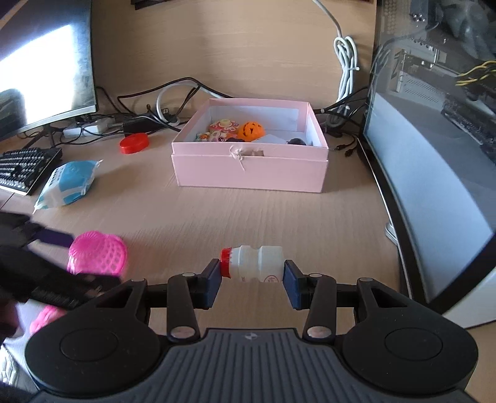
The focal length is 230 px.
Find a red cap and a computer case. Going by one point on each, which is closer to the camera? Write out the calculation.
Red cap: pixel (226, 262), depth ≈ 13.0 cm
Computer case: pixel (440, 149), depth ≈ 15.3 cm
Comparison: 13.0 < 15.3
Closer: red cap
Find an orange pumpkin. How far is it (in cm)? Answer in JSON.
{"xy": [251, 130], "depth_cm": 39.0}
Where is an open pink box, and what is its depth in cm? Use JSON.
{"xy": [249, 172], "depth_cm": 28.9}
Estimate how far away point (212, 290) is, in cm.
10.3
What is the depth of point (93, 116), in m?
0.496
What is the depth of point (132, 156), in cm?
38.7
